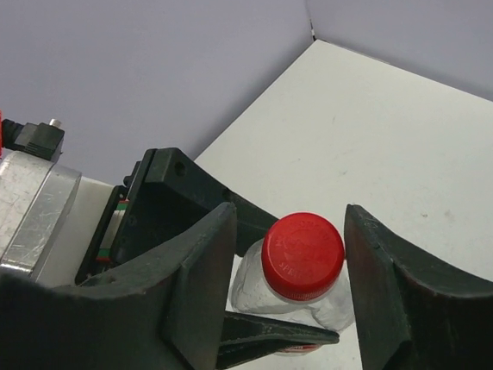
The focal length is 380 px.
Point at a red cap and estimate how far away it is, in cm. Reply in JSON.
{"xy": [302, 251], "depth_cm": 13.7}
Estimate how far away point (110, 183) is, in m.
0.677
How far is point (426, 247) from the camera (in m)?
0.586
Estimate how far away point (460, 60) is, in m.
0.701
